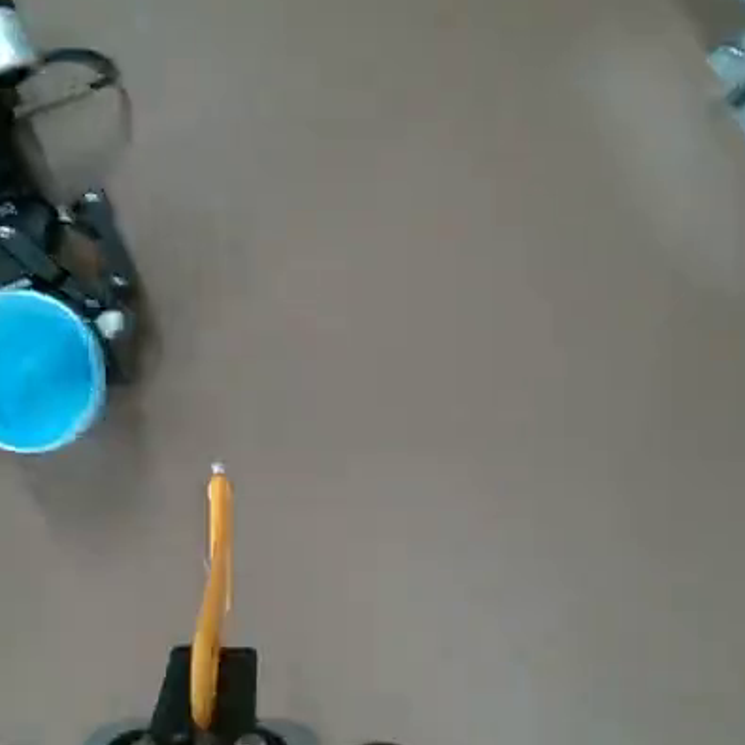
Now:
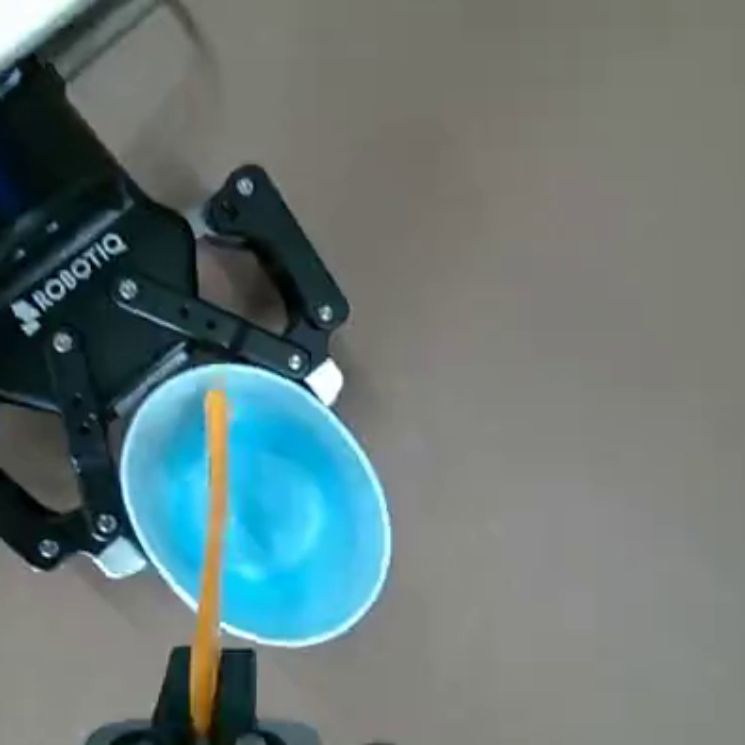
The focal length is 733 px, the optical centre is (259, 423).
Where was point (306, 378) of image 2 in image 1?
[96, 316]
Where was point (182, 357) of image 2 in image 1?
[26, 282]
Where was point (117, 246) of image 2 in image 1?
[11, 209]
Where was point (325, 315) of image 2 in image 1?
[118, 282]
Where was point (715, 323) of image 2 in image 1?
[402, 385]
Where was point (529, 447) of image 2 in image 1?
[252, 426]
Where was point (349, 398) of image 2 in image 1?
[147, 357]
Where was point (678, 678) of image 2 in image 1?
[309, 617]
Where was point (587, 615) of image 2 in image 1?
[258, 551]
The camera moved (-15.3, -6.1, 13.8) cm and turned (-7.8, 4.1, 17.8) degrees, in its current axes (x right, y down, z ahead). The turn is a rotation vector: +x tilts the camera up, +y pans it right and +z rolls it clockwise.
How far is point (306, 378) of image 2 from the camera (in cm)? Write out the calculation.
Same point in image 1: (96, 316)
Lens distortion: small
Corrected for the turn = (96, 316) rotated by (7.8, -4.1, -17.8) degrees = (-6, 276)
Parallax in x = -6 − 306 = -312 px
Pixels from centre = -6 − 259 = -265 px
Depth = (focal length × move right − pixels from centre × move ahead) / parallax = (733 × (-15.3) − (-265) × 13.8) / (-312) = (-11214.9 − (-3657)) / (-312) = -7557.9 / (-312) = 24.2 cm
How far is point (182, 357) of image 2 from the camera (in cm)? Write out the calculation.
Same point in image 1: (26, 282)
Lens distortion: small
Corrected for the turn = (26, 282) rotated by (7.8, -4.1, -17.8) degrees = (-91, 264)
Parallax in x = -91 − 182 = -273 px
Pixels from centre = -91 − 259 = -350 px
Depth = (focal length × move right − pixels from centre × move ahead) / parallax = (733 × (-15.3) − (-350) × 13.8) / (-273) = (-11214.9 − (-4830)) / (-273) = -6384.9 / (-273) = 23.4 cm
